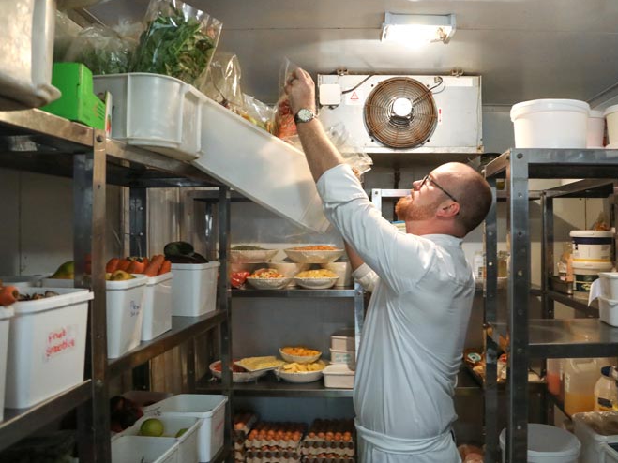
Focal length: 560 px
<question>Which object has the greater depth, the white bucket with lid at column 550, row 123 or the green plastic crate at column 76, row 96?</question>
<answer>The white bucket with lid.</answer>
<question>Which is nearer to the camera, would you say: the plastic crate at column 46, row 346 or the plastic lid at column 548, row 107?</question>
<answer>The plastic crate.</answer>
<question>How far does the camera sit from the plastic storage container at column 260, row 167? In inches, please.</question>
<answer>68.8 in.</answer>
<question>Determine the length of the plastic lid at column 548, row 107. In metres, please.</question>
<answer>0.246 m.</answer>
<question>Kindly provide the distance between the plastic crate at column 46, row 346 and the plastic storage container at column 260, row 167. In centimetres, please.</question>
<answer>79.1 cm.</answer>
